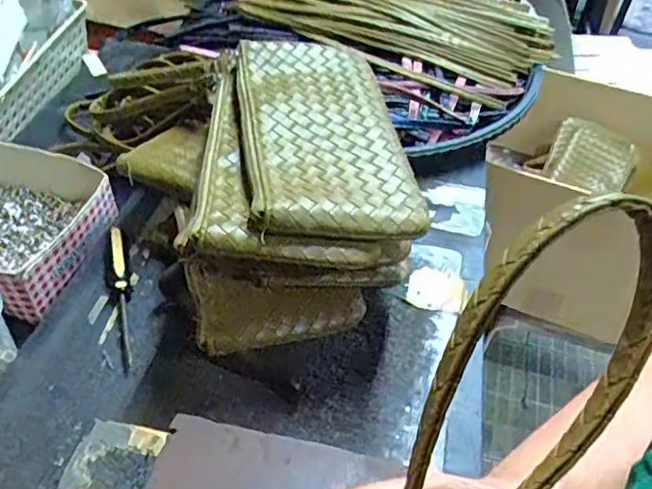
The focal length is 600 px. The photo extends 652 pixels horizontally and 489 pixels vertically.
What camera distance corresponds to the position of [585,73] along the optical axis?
1.513 m

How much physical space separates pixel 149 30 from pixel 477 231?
0.488 m

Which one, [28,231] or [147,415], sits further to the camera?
[28,231]

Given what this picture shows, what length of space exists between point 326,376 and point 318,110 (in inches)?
7.40

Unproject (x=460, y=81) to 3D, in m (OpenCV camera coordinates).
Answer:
(0.155, -0.188, 0.687)

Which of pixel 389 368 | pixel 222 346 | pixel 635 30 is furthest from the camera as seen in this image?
pixel 635 30

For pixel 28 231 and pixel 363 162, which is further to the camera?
pixel 28 231

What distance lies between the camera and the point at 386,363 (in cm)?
43.2

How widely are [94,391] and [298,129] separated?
22.6 centimetres

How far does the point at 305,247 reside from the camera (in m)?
0.346

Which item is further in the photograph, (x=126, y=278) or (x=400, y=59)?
(x=400, y=59)

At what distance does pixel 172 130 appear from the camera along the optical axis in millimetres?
515

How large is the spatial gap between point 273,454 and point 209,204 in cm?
14.9

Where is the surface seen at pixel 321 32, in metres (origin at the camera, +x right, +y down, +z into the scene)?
(-0.006, -0.251, 0.702)

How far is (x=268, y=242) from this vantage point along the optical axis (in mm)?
341

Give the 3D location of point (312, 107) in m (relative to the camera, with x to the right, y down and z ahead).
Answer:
(-0.010, -0.097, 0.421)

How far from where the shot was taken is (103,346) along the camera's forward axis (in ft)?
1.410

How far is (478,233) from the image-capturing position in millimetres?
565

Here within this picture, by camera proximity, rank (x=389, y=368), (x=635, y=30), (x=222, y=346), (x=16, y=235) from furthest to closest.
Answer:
(x=635, y=30) > (x=16, y=235) > (x=389, y=368) > (x=222, y=346)

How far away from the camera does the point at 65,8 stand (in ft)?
2.301

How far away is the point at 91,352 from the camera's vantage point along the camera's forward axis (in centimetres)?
42.6

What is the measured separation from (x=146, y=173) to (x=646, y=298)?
37.6cm

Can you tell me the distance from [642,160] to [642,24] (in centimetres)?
158.8
